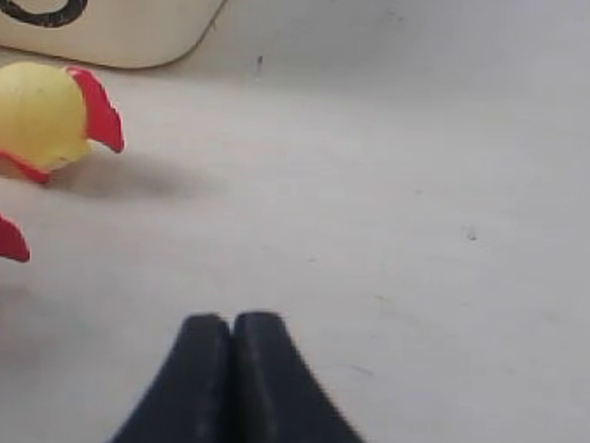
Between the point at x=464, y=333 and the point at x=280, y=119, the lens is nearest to the point at x=464, y=333.
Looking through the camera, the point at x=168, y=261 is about 15.2 inches away.
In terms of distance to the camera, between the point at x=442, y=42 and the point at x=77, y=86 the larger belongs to the point at x=442, y=42.
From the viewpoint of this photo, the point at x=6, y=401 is 12.6 inches away.
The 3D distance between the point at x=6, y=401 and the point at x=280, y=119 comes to 8.9 inches.
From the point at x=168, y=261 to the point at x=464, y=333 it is 5.1 inches.
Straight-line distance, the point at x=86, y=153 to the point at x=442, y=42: 10.6 inches.
